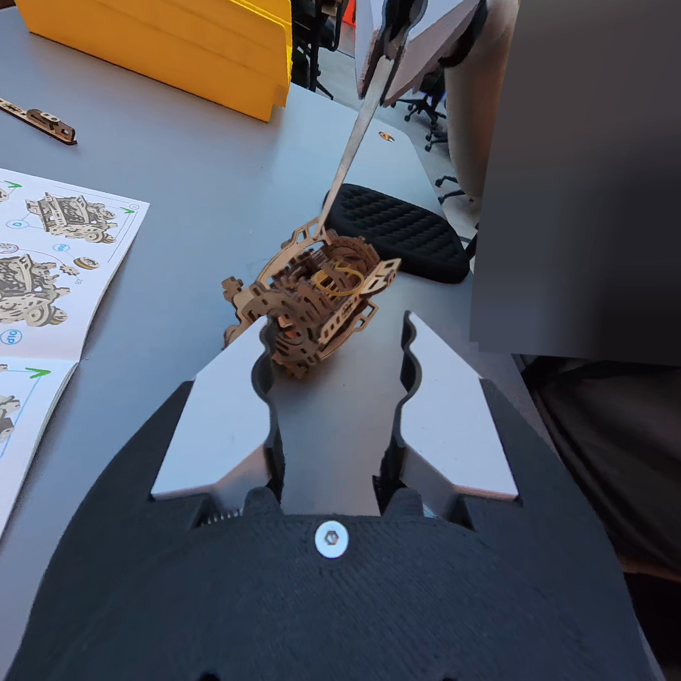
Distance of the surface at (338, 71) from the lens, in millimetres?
The camera is 3571 millimetres from the surface at (338, 71).

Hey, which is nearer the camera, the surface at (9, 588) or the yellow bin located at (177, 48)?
Going with the surface at (9, 588).

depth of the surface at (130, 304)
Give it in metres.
I'd estimate 0.182 metres.

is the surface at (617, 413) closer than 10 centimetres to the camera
no

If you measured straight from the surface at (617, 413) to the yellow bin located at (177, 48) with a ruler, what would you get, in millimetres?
575 millimetres

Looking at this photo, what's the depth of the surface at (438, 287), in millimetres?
It's about 320 millimetres away.

